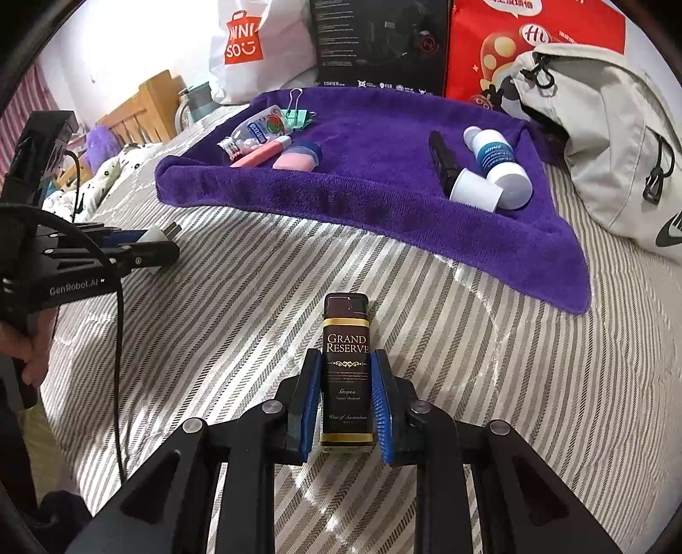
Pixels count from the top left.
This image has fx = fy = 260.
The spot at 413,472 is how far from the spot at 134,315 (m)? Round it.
0.22 m.
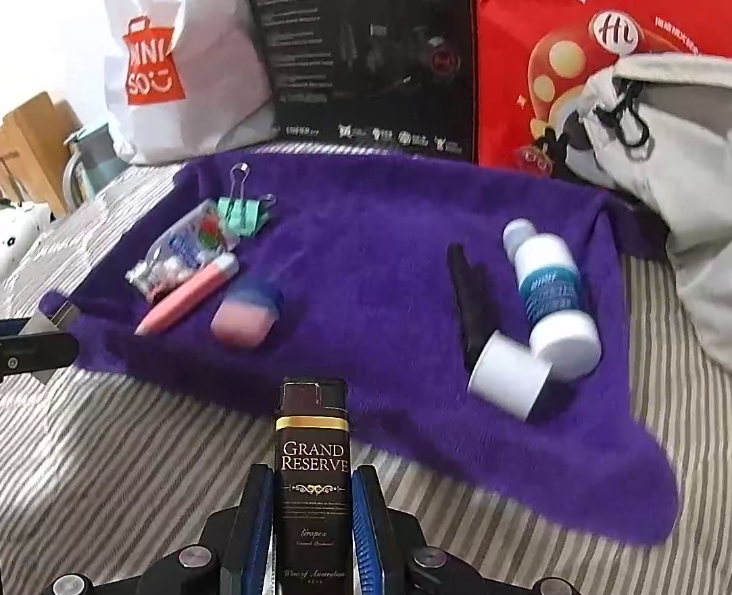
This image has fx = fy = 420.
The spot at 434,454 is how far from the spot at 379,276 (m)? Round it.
0.13 m.
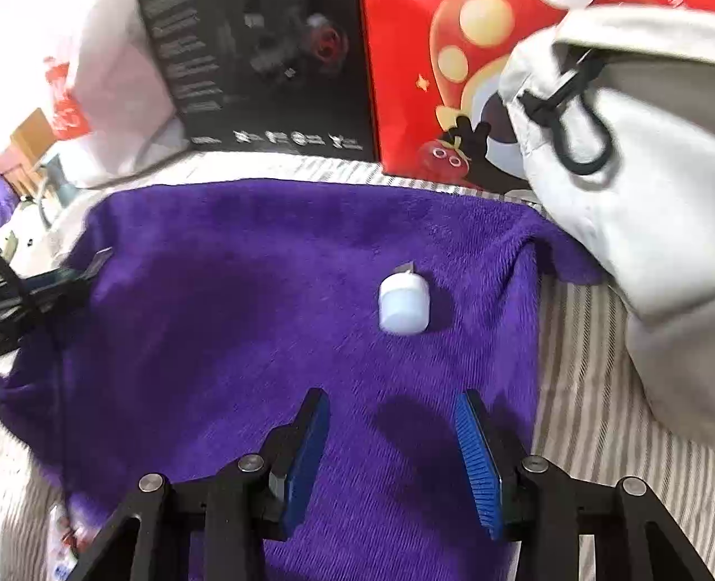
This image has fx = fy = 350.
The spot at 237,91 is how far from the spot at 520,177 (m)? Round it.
0.23 m.
